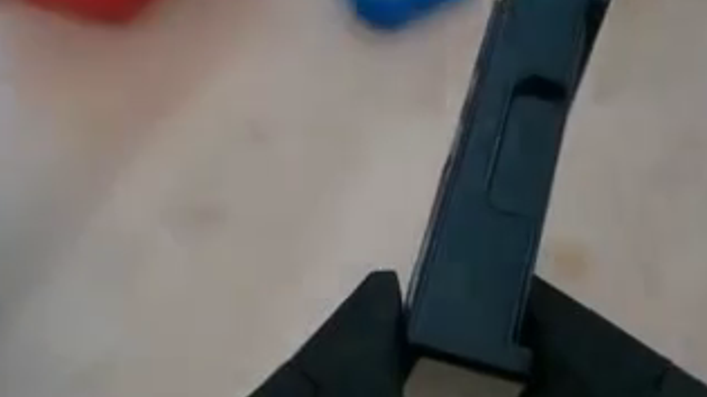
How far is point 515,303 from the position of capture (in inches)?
3.50

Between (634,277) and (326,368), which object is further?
(634,277)

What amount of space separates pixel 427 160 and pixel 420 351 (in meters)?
0.21

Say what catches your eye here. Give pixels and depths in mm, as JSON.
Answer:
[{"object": "black oblong block", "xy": [508, 144], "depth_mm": 100}]

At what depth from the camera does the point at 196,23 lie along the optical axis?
364 mm

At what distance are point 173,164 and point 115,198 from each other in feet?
0.09

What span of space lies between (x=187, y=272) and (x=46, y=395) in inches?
2.38

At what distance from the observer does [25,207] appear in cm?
29.0

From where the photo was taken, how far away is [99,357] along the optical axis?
0.25 metres

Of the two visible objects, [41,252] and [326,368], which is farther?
[41,252]

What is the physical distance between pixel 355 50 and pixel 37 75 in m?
0.15

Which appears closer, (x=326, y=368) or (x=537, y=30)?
(x=326, y=368)

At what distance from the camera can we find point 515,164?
0.324 feet

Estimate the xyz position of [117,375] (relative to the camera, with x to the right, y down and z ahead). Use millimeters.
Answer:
(-77, 58, 242)

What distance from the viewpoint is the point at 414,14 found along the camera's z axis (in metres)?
0.35

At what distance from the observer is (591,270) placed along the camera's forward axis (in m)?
0.26

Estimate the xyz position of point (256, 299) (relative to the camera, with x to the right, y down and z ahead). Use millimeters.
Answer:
(-34, 35, 259)

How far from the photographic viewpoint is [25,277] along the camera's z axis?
0.27 meters
